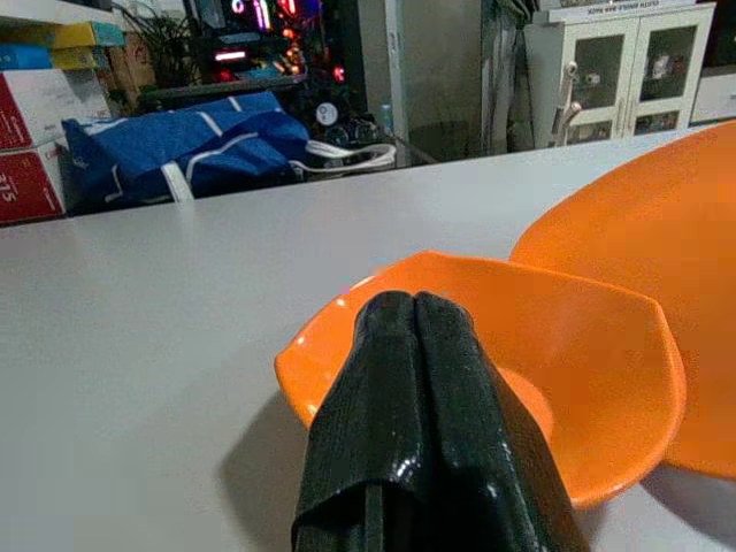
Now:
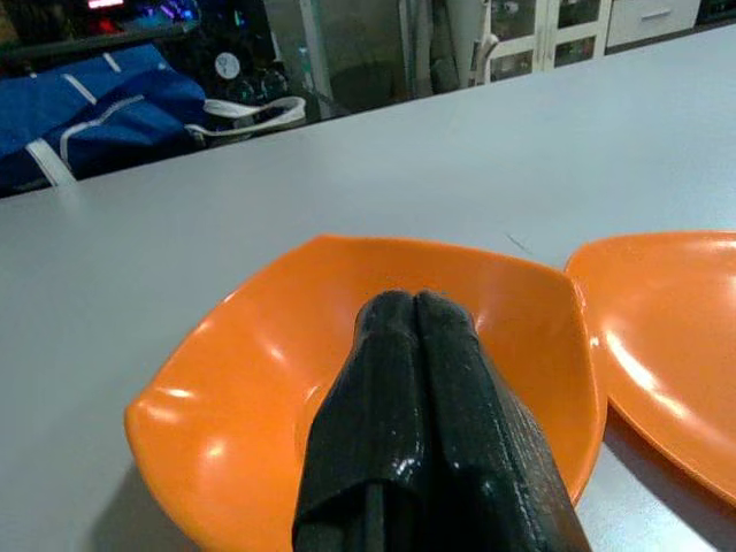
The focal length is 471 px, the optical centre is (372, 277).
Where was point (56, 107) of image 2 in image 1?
[190, 137]
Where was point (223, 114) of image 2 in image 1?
[321, 154]
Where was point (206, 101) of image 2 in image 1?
[309, 142]
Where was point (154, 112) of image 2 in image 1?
[265, 147]
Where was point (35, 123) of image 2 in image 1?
[172, 148]
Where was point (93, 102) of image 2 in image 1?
[219, 135]
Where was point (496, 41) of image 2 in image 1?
[578, 109]
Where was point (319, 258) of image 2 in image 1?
[419, 268]
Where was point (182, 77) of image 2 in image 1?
[292, 120]
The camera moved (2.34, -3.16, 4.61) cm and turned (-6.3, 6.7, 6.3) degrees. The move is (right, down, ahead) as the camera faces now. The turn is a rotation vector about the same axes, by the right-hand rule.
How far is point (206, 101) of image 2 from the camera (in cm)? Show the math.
In image 1: (309, 142)
Lens distortion: small
Without the rotation = (309, 142) rotated by (6.3, -6.7, -6.3) degrees = (230, 91)
Shift in x = 230 - 206 = 24 px
Pixels from centre = 230 - 372 = -142 px
Depth = (focal length * move right - pixels from centre * move ahead) / shift = (471 * 2.34 - (-142) * 4.61) / 24 = (1102.14 - (-654.62)) / 24 = 1756.76 / 24 = 73.2 cm
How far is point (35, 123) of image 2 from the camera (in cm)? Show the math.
In image 1: (172, 148)
Lens distortion: small
Without the rotation = (172, 148) rotated by (6.3, -6.7, -6.3) degrees = (77, 109)
Shift in x = 77 - 35 = 42 px
Pixels from centre = 77 - 372 = -295 px
Depth = (focal length * move right - pixels from centre * move ahead) / shift = (471 * 2.34 - (-295) * 4.61) / 42 = (1102.14 - (-1359.95)) / 42 = 2462.09 / 42 = 58.6 cm
